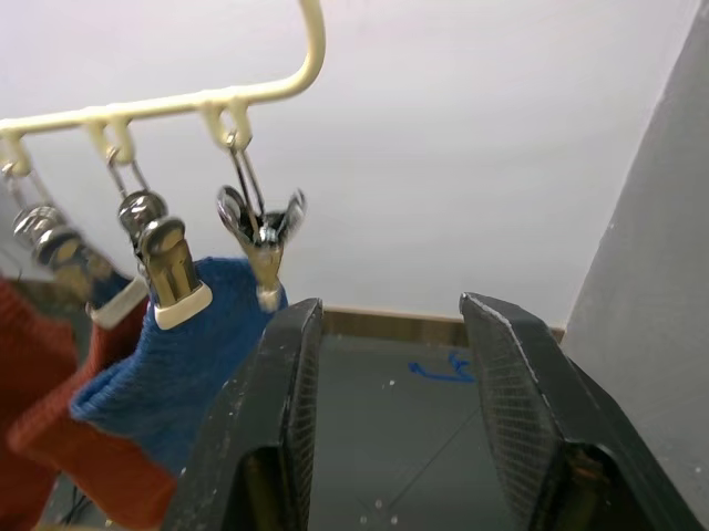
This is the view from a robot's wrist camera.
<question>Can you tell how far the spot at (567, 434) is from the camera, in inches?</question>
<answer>Somewhere near 2.4 inches.</answer>
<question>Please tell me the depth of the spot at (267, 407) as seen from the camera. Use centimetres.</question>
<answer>The depth is 6.5 centimetres.</answer>
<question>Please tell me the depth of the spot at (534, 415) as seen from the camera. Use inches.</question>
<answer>2.6 inches from the camera.</answer>
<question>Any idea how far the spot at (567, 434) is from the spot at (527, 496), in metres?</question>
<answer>I'd say 0.016 metres.</answer>
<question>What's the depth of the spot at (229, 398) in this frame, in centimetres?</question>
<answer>Its depth is about 6.8 centimetres.</answer>
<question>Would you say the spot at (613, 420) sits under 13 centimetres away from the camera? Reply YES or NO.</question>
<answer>YES</answer>
